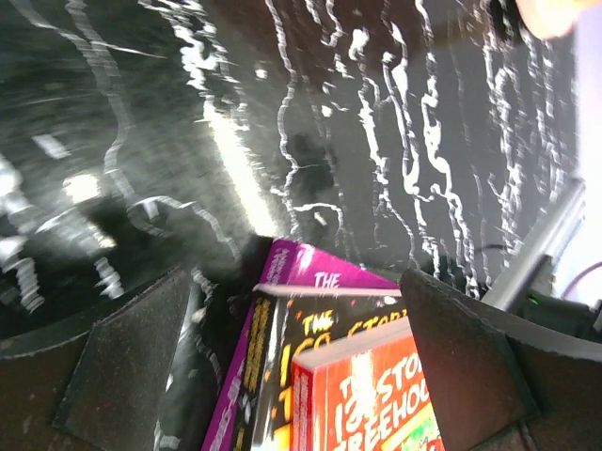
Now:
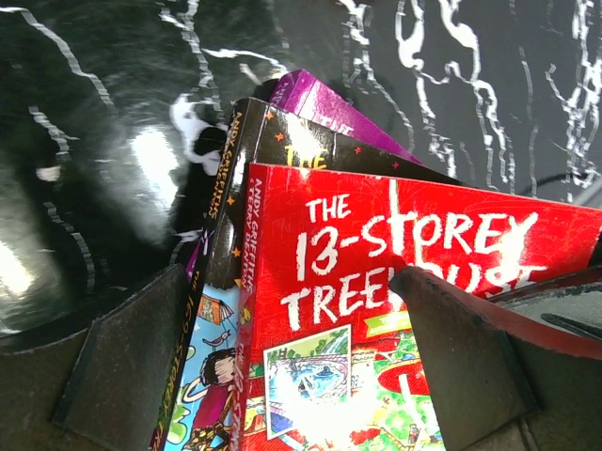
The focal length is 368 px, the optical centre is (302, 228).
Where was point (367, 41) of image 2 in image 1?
[387, 182]
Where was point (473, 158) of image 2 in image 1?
[448, 248]
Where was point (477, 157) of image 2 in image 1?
[450, 247]
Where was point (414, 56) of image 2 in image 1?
[413, 185]
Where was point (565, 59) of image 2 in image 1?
[498, 167]
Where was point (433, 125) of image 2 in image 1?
[424, 230]
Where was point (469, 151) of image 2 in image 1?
[446, 244]
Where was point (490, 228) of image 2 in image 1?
hidden
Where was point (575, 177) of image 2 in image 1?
[507, 247]
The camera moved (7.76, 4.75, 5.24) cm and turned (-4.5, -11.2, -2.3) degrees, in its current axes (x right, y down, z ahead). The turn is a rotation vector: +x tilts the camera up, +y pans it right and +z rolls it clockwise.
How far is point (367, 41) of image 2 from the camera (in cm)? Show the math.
In image 1: (387, 182)
Lens distortion: small
Corrected for the turn = (387, 182) rotated by (4.5, 11.2, 2.3) degrees = (472, 153)
Disparity in y = 153 − 41 = 112 px
Pixels from centre = 153 − 228 = -75 px
Depth = (focal length × move down − pixels from centre × move ahead) / disparity = (368 × 4.75 − (-75) × 5.24) / 112 = (1748 − (-393)) / 112 = 2141 / 112 = 19.1 cm
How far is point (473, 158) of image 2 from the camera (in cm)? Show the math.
In image 1: (448, 248)
Lens distortion: small
Corrected for the turn = (448, 248) rotated by (4.5, 11.2, 2.3) degrees = (539, 228)
Disparity in y = 228 − 158 = 70 px
Pixels from centre = 228 − 228 = 0 px
Depth = (focal length × move down − pixels from centre × move ahead) / disparity = (368 × 4.75 − 0 × 5.24) / 70 = (1748 − 0) / 70 = 1748 / 70 = 25.0 cm
